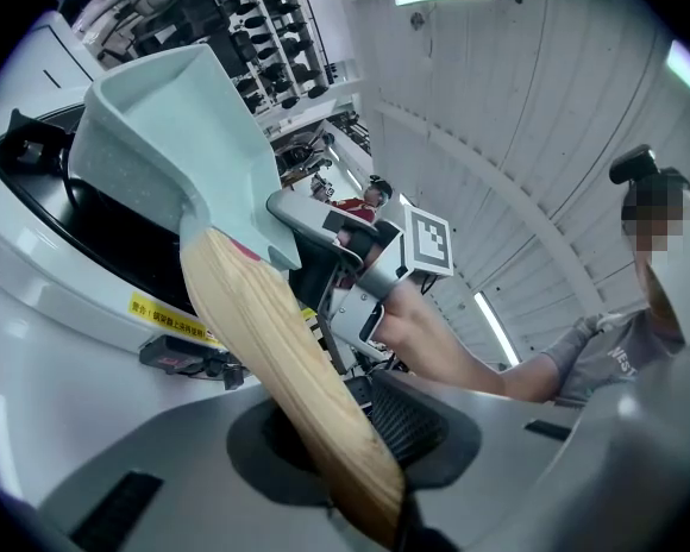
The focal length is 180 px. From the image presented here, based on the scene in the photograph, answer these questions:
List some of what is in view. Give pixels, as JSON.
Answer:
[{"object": "pan", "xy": [157, 125]}, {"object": "wooden handle", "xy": [281, 364]}, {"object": "stove", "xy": [104, 226]}]

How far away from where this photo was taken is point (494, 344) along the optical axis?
8.670ft

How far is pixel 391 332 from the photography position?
0.583 ft

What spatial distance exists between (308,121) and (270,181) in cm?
586.4

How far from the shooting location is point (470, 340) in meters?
3.567

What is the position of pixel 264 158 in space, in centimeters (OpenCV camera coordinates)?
(-10.9, -16.1, 21.1)

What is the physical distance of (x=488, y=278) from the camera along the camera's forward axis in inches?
92.63

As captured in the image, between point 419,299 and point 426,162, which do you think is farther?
point 426,162

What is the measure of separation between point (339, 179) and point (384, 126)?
7.844 ft

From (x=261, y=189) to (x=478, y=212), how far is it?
2.743m

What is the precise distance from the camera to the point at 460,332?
3894mm

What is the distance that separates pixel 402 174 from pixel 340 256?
4088 millimetres

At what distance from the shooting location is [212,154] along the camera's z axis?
145 mm

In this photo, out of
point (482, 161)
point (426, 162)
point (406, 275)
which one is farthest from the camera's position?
point (426, 162)

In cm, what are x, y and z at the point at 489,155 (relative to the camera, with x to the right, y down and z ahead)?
(154.8, -133.8, 142.7)

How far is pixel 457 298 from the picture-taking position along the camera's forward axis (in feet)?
11.451

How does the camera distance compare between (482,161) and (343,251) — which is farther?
(482,161)

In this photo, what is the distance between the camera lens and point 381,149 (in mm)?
3626
